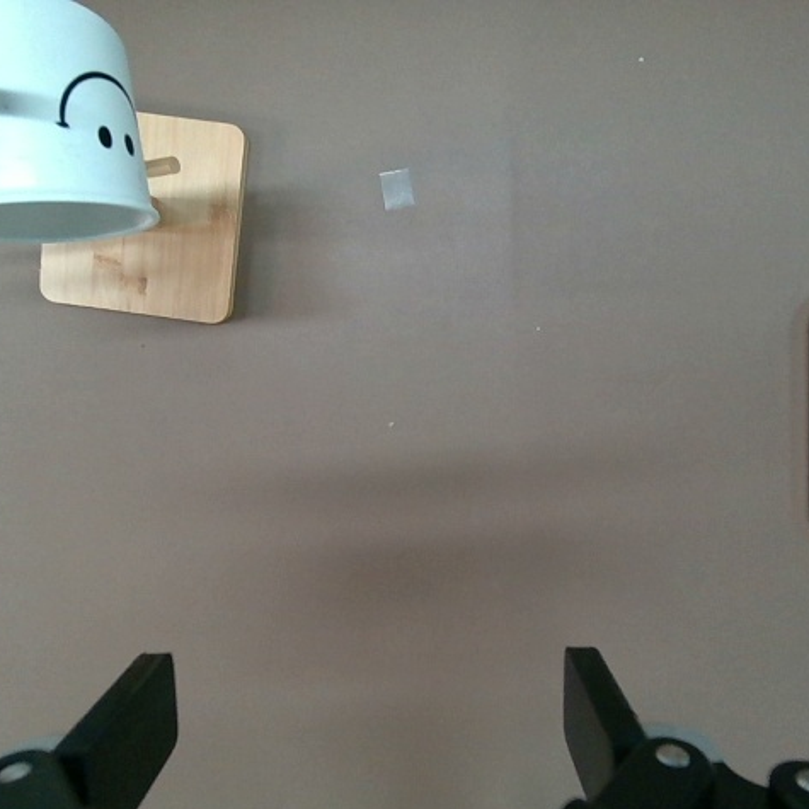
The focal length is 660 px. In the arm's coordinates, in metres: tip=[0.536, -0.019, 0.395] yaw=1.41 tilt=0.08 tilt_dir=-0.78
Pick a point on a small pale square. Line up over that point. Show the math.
Small pale square: at (399, 188)
Where the gripper would land: (427, 415)
Gap right in the image ≈ -0.019 m
Gap up in the image ≈ 0.187 m
Image right, in the arm's axes = (cos(yaw), sin(yaw)) = (cos(1.41), sin(1.41)) = (0.160, 0.987)
Image up, in the arm's axes = (-sin(yaw), cos(yaw)) = (-0.987, 0.160)
Move = gap right × image right + gap up × image up = -0.019 × (0.160, 0.987) + 0.187 × (-0.987, 0.160) = (-0.188, 0.011) m
New position = tip + move = (0.536, -0.019) + (-0.188, 0.011) = (0.348, -0.008) m
Distance to move = √((-0.188)² + 0.011²) = 0.188 m
Lined up before the move (within 0.02 m)? 0.188 ≥ 0.02, so no
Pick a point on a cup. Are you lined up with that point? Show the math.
Cup: at (29, 130)
Where the gripper would land: (427, 415)
Gap right in the image ≈ -0.147 m
Gap up in the image ≈ 0.164 m
Image right, in the arm's axes = (cos(yaw), sin(yaw)) = (cos(1.41), sin(1.41)) = (0.160, 0.987)
Image up, in the arm's axes = (-sin(yaw), cos(yaw)) = (-0.987, 0.160)
Move = gap right × image right + gap up × image up = -0.147 × (0.160, 0.987) + 0.164 × (-0.987, 0.160) = (-0.185, -0.119) m
New position = tip + move = (0.536, -0.019) + (-0.185, -0.119) = (0.351, -0.138) m
Distance to move = √((-0.185)² + (-0.119)²) = 0.220 m
Lined up (within 0.02 m)? 0.220 ≥ 0.02, so no
